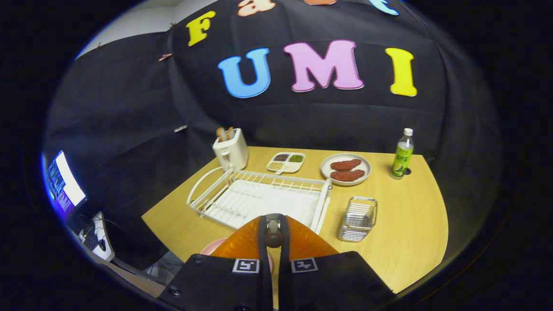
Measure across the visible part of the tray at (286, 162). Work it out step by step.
Physical size ≈ 16.2 cm
Opposite edges: (268, 163), (302, 163)
Size in the image = 302 - 268 = 34 px
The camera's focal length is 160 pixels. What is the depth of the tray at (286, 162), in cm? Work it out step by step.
Distance = focal length * physical size / size in the image = 160 * 16.2 / 34 = 76.2 cm
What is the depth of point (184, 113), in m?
1.02
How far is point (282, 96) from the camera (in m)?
0.78
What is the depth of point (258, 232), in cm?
10.4
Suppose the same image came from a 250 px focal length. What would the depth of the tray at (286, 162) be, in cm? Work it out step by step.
Distance = focal length * physical size / size in the image = 250 * 16.2 / 34 = 119.1 cm
